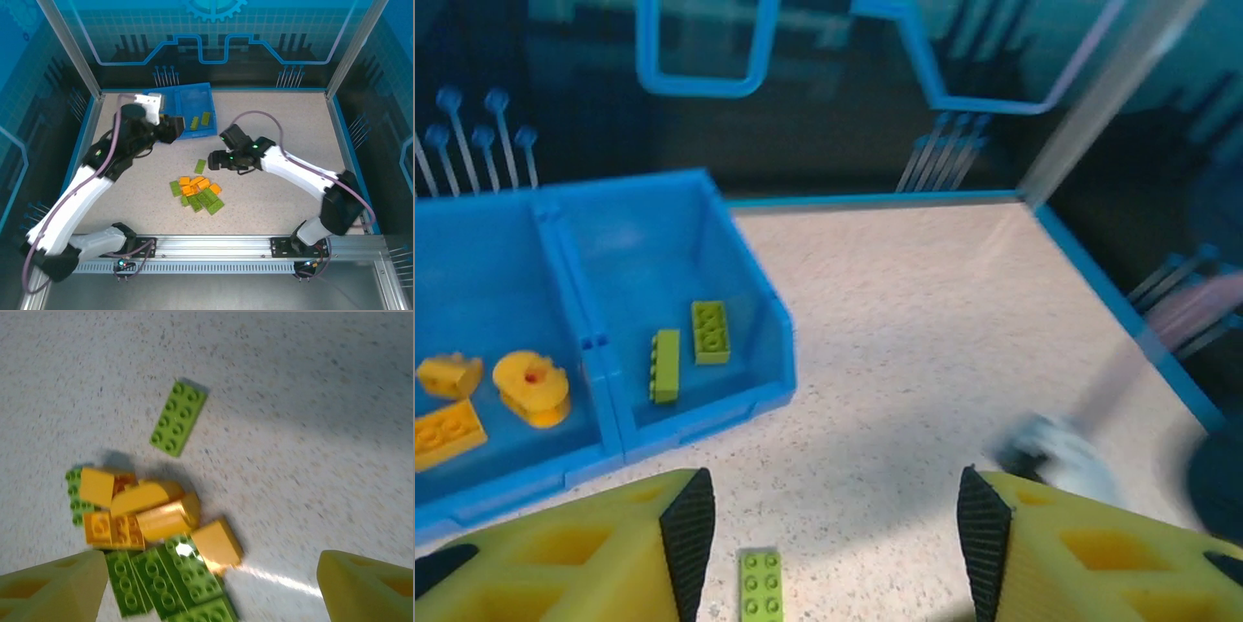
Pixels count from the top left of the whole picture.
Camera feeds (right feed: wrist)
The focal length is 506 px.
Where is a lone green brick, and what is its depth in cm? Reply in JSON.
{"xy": [761, 585], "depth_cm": 39.2}
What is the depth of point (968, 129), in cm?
75.2
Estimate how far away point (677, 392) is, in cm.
45.2
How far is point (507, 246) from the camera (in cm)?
44.8
